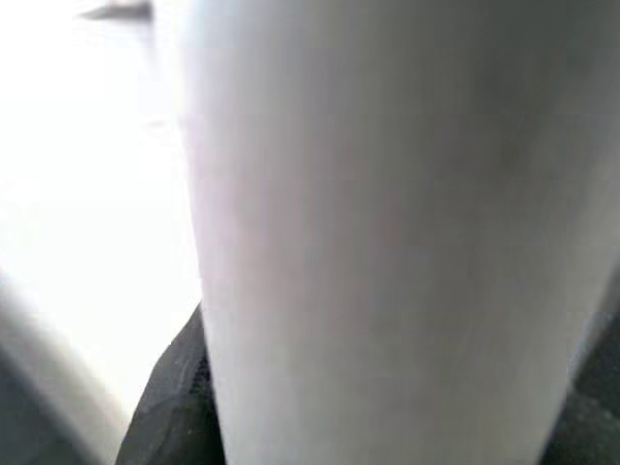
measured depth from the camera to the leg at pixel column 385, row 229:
4.6 cm.
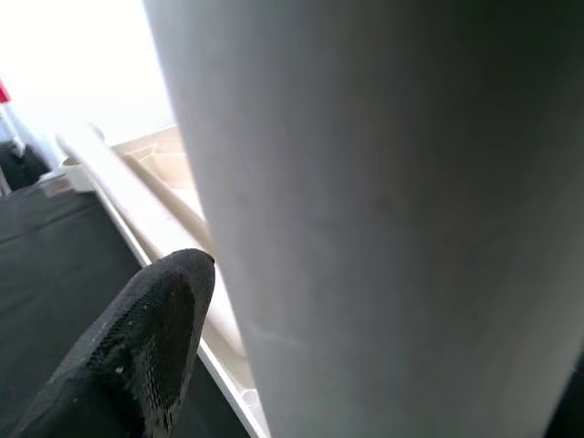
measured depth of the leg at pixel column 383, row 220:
5.8 cm.
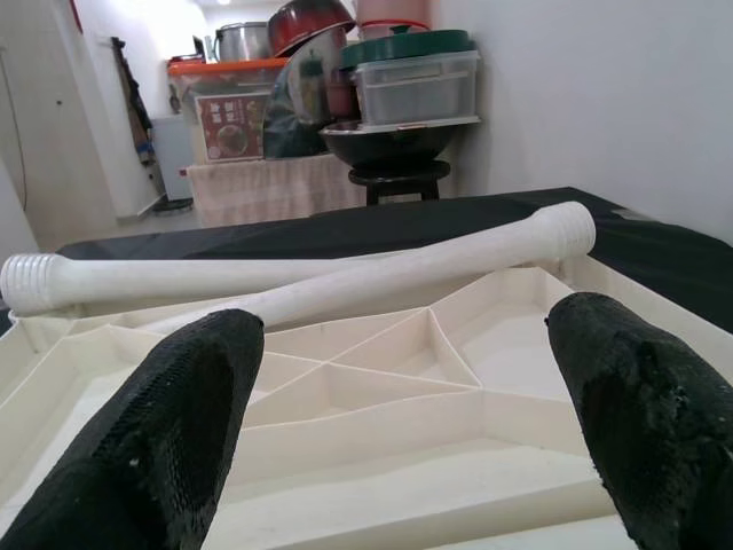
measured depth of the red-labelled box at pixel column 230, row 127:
134.6 cm.
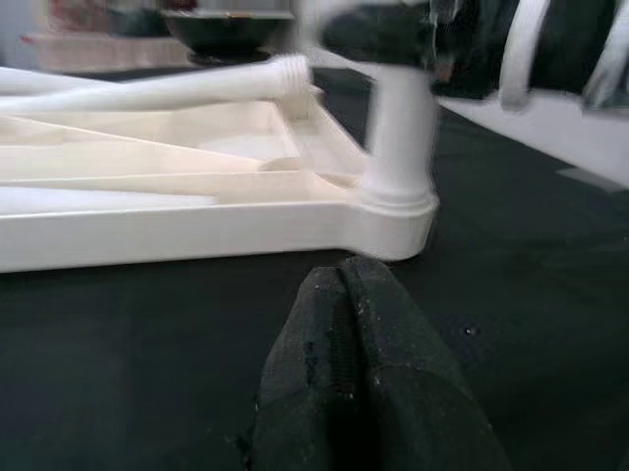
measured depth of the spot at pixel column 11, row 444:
14.7 cm.
